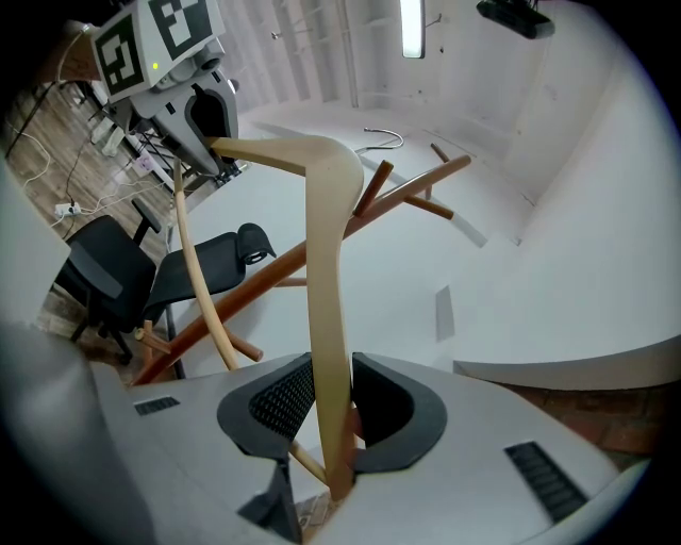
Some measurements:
**Guess how far the spot at pixel [227, 244] is from the lens.**
About 30.2 inches from the camera.

**does the spot at pixel [298, 298] sit closer to the lens than the spot at pixel [439, 147] does
Return a boolean.**
true

**How far apart are the spot at pixel [352, 314] and the spot at pixel [227, 244] in real space, point to point?**
Estimated: 29.9 inches.

**Range to the spot at pixel [371, 240]?**
That's 34.2 inches.

**Any idea how far the spot at pixel [277, 163] is from the spot at pixel [371, 240]?**
Roughly 31.1 inches in a straight line.

